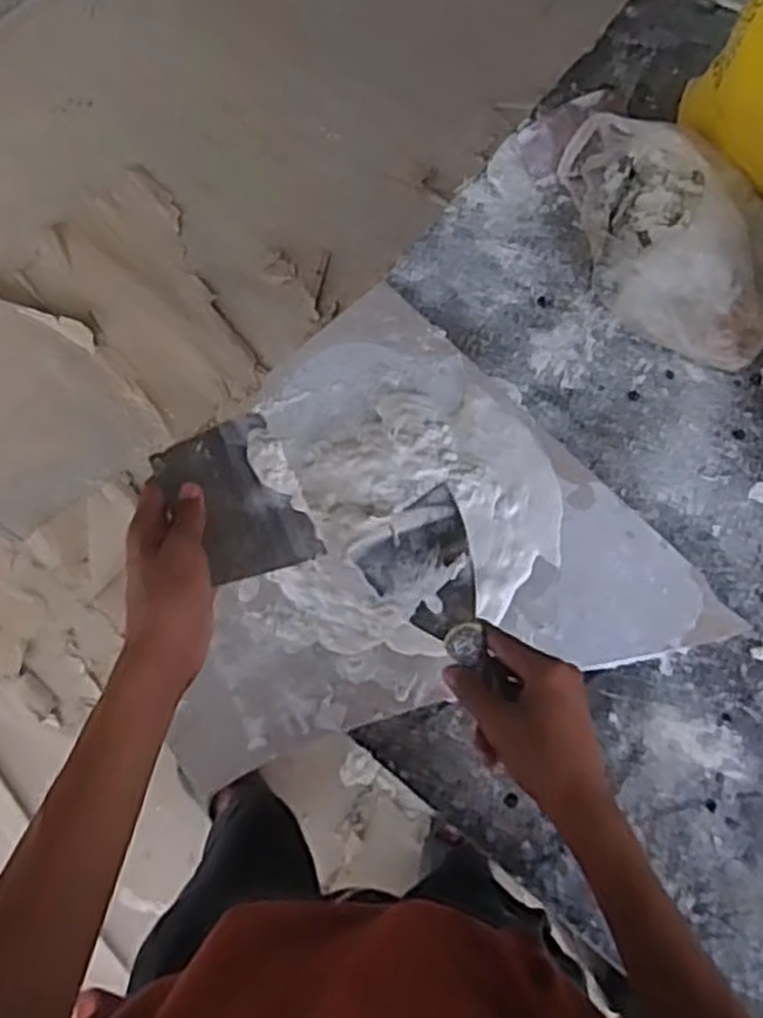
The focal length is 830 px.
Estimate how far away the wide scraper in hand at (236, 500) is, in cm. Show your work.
Endpoints: (197, 432), (269, 573)
Actual size ≈ 10.9 cm
Apparent size = √((269 - 197)² + (573 - 432)²) = 158 px
Depth = focal length × actual size / apparent size = 830 × 10.9 / 158 = 57.3 cm
